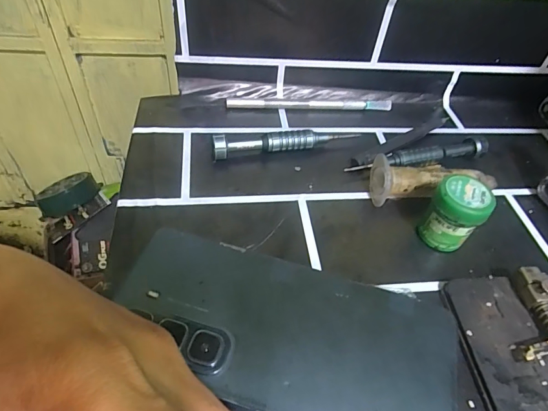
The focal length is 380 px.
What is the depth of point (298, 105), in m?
0.32
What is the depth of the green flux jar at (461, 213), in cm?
22.6
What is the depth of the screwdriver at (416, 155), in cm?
27.8
